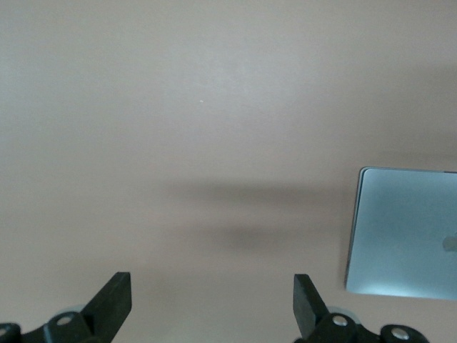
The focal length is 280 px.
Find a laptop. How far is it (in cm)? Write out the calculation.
Pixel: (403, 237)
Endpoints: (400, 295), (408, 169)
Size in pixels = sqrt((408 - 400)^2 + (295 - 169)^2) = 126 px
True size: about 21.0 cm
Distance from the camera = focal length * true size / size in pixels = 280 * 21.0 / 126 = 46.7 cm
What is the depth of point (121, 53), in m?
0.41
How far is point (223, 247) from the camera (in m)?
0.46
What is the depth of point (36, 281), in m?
0.48
